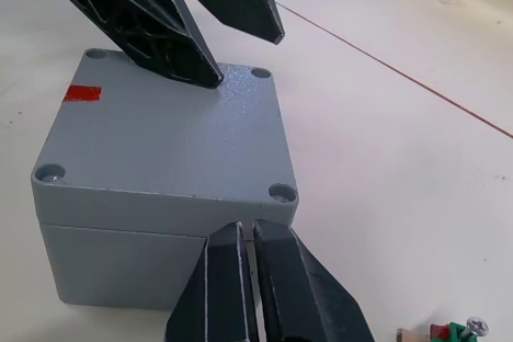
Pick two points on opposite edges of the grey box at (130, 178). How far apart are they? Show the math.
Actual size: about 6.4 cm
Edges: (33, 173), (296, 189)
Size in the image = sqrt((296 - 33)^2 + (189 - 173)^2) = 263 px
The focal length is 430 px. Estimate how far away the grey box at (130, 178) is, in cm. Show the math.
Depth = focal length * actual size / size in the image = 430 * 6.4 / 263 = 10.5 cm
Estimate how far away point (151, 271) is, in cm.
11.9
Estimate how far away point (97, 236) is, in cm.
10.9
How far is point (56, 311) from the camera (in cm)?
13.3
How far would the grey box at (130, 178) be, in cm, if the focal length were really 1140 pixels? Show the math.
Depth = focal length * actual size / size in the image = 1140 * 6.4 / 263 = 27.7 cm
